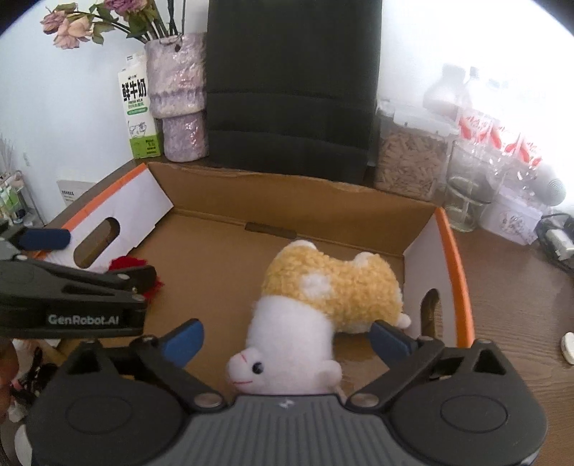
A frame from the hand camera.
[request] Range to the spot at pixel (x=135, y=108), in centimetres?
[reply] Roughly 40.5 cm from the viewpoint.
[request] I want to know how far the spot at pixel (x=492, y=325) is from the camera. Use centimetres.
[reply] Approximately 20.3 cm.
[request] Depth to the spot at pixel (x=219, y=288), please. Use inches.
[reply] Approximately 9.2 in.
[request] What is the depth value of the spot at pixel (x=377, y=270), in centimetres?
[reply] Looks like 18.0 cm.
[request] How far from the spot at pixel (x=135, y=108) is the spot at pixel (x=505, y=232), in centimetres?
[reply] About 69.0 cm apart.
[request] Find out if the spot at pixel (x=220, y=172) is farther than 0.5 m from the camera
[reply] No.
